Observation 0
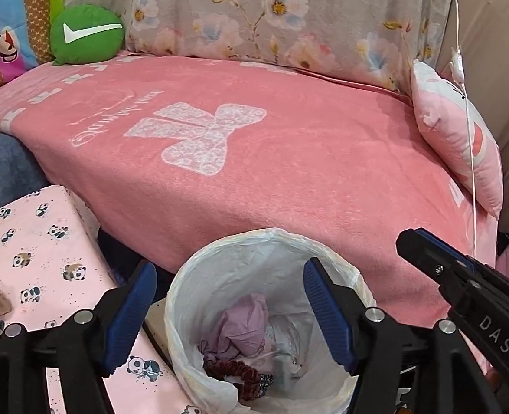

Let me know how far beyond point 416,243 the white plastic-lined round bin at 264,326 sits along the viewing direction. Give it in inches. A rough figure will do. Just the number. 10
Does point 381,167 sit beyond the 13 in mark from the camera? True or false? True.
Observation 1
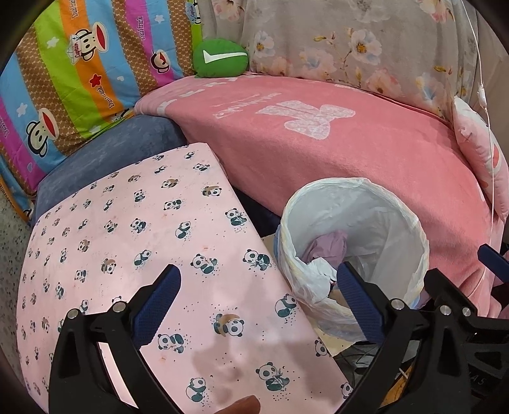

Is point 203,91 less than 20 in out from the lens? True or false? False.
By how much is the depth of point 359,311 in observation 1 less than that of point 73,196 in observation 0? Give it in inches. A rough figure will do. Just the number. 15
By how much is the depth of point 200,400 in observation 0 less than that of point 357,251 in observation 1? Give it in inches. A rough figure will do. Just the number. 8
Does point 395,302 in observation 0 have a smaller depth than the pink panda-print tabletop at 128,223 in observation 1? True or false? False.
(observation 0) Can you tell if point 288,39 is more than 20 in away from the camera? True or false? True.
